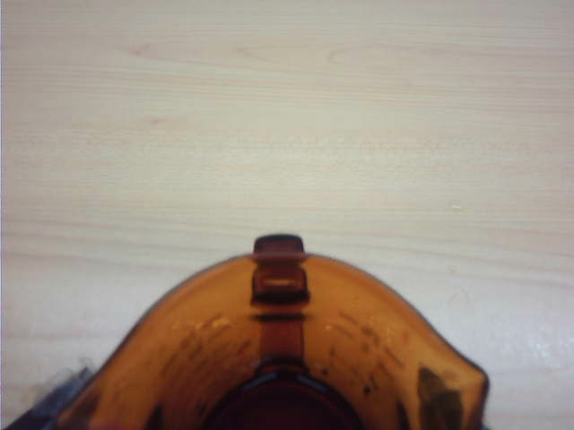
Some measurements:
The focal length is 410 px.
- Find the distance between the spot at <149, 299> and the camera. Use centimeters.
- 14.6 cm
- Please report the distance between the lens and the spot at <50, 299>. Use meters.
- 0.145 m
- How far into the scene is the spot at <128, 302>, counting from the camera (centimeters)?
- 14.5 cm
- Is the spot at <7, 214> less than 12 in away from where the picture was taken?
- yes
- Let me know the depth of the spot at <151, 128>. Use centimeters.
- 21.3 cm
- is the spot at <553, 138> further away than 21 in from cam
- no
